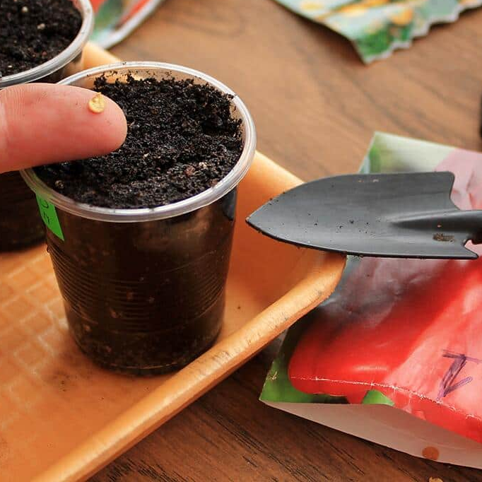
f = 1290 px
Input: Give me the longest visible dimension of the second plastic cup with soil seen at <146, 256>. Round it.
Output: 0.09 metres
Input: please estimate depth for the second plastic cup with soil seen at <146, 256>
Round it.
Output: 0.35 metres
